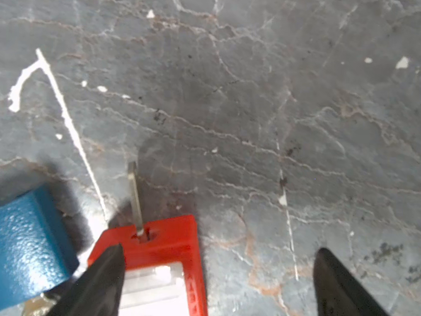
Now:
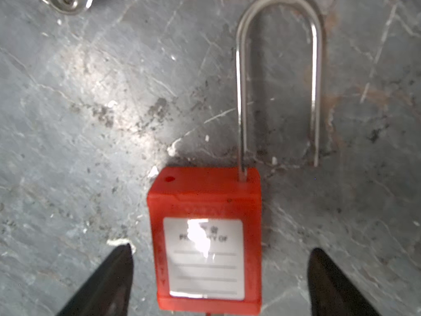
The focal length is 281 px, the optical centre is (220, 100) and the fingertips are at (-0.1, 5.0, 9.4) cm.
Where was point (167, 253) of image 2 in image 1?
out of view
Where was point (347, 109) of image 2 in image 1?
[290, 289]
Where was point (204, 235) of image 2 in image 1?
out of view
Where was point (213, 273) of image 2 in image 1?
out of view
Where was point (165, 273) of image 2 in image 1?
out of view
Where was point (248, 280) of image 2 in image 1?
out of view
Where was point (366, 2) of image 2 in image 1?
[267, 217]
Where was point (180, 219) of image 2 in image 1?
out of view
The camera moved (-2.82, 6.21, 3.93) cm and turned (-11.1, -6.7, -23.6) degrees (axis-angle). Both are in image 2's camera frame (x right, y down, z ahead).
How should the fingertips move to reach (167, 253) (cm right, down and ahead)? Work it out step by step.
Same point in image 1: out of view, so can't triangulate
Depth ≈ 9.8 cm
Right of the camera ≈ -1.8 cm
Down from the camera ≈ 5.0 cm
Offset = (right, down, depth) - fingertips = (-1.8, 5.0, 9.8) - (-0.1, 5.0, 9.4) = (-1.7, 0.0, 0.4) cm
Would the fingertips close on that exact spot? yes
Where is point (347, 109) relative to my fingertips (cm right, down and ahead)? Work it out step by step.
Same point in image 1: (290, 289)
Lens distortion: small, but non-square pixels can throw off triangulation
Depth ≈ 10.0 cm
Right of the camera = (x - centre x) × depth / focal length = (347 - 220) × 10.0 / 281 = 4.5 cm
Down from the camera = (y - centre y) × depth / focal length = (109 - 100) × 10.0 / 281 = 0.3 cm
Offset = (right, down, depth) - fingertips = (4.5, 0.3, 10.0) - (-0.1, 5.0, 9.4) = (4.6, -4.7, 0.6) cm
Would the fingertips close on that exact spot? no
